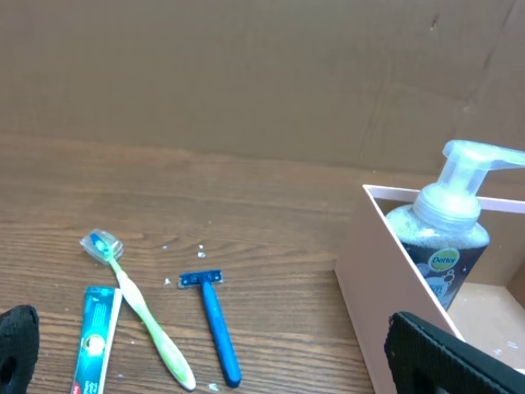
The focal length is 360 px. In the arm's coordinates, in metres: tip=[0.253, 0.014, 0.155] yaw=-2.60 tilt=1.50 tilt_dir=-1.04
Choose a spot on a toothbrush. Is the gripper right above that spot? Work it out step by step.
Toothbrush: pixel (98, 246)
Spot straight below the gripper: below the picture
Offset right in the picture: about -0.099 m
Offset up in the picture: about 0.211 m
Picture right, in the arm's axes = (cos(yaw), sin(yaw)) = (cos(-2.60), sin(-2.60)) = (-0.857, -0.516)
Picture up, in the arm's axes = (-sin(yaw), cos(yaw)) = (0.516, -0.857)
Move = offset right * picture right + offset up * picture up = -0.099 * (-0.857, -0.516) + 0.211 * (0.516, -0.857) = (0.194, -0.130) m
New position = tip + move = (0.253, 0.014) + (0.194, -0.130) = (0.447, -0.116) m
Length of the move = sqrt(0.194^2 + (-0.130)^2) = 0.234 m
Lined up (within 0.02 m)? 0.234 >= 0.02, so no
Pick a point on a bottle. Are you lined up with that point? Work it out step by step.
Bottle: pixel (441, 234)
Spot straight below the gripper: below the picture
Offset right in the picture: about 0.179 m
Offset up in the picture: about 0.152 m
Picture right, in the arm's axes = (cos(yaw), sin(yaw)) = (cos(-2.60), sin(-2.60)) = (-0.857, -0.516)
Picture up, in the arm's axes = (-sin(yaw), cos(yaw)) = (0.516, -0.857)
Move = offset right * picture right + offset up * picture up = 0.179 * (-0.857, -0.516) + 0.152 * (0.516, -0.857) = (-0.075, -0.223) m
New position = tip + move = (0.253, 0.014) + (-0.075, -0.223) = (0.178, -0.209) m
Length of the move = sqrt((-0.075)^2 + (-0.223)^2) = 0.235 m
Lined up (within 0.02 m)? 0.235 >= 0.02, so no
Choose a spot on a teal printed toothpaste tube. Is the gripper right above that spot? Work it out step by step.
Teal printed toothpaste tube: pixel (103, 297)
Spot straight below the gripper: below the picture
Offset right in the picture: about -0.080 m
Offset up in the picture: about 0.154 m
Picture right, in the arm's axes = (cos(yaw), sin(yaw)) = (cos(-2.60), sin(-2.60)) = (-0.857, -0.516)
Picture up, in the arm's axes = (-sin(yaw), cos(yaw)) = (0.516, -0.857)
Move = offset right * picture right + offset up * picture up = -0.080 * (-0.857, -0.516) + 0.154 * (0.516, -0.857) = (0.148, -0.091) m
New position = tip + move = (0.253, 0.014) + (0.148, -0.091) = (0.401, -0.077) m
Length of the move = sqrt(0.148^2 + (-0.091)^2) = 0.174 m
Lined up (within 0.02 m)? 0.174 >= 0.02, so no
